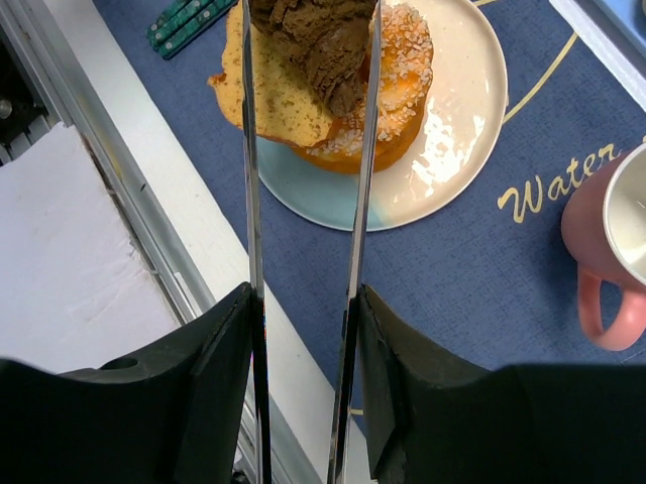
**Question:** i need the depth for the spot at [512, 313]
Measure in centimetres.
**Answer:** ~28.7 cm.

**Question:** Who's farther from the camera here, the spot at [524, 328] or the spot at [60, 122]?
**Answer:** The spot at [60, 122].

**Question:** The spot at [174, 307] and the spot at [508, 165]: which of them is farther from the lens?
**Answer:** The spot at [174, 307].

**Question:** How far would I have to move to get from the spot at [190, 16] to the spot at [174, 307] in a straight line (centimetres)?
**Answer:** ~26.7 cm.

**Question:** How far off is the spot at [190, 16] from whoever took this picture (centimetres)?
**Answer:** ~35.7 cm.

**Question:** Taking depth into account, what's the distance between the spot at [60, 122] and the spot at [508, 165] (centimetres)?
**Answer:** ~43.2 cm.

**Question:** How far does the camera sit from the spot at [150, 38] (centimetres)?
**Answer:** ~36.7 cm.

